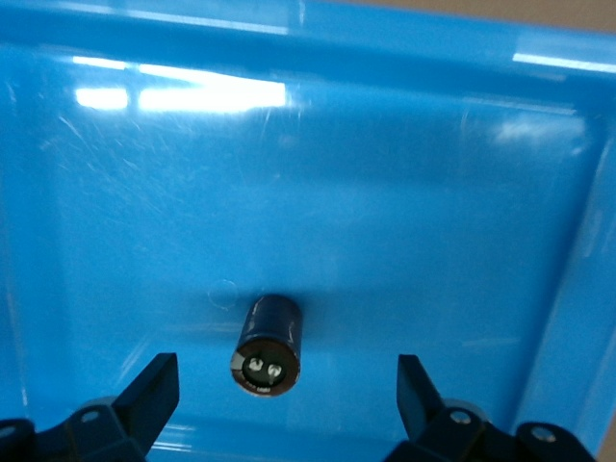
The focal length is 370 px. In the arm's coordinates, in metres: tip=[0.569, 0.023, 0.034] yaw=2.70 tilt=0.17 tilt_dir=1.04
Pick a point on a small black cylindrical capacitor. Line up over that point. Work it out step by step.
Small black cylindrical capacitor: at (267, 346)
Where the gripper would land: (287, 376)
Error right in the image ≈ -0.007 m
Error up in the image ≈ 0.018 m
Image right, in the arm's axes = (cos(yaw), sin(yaw)) = (cos(2.70), sin(2.70)) = (-0.904, 0.427)
Image up, in the arm's axes = (-sin(yaw), cos(yaw)) = (-0.427, -0.904)
Move = error right × image right + error up × image up = -0.007 × (-0.904, 0.427) + 0.018 × (-0.427, -0.904) = (-0.001, -0.019) m
Goal = tip + move = (0.569, 0.023) + (-0.001, -0.019) = (0.568, 0.004) m
Length of the move = √((-0.001)² + (-0.019)²) = 0.019 m
Lined up before the move (within 0.02 m)? 0.019 < 0.02, so yes
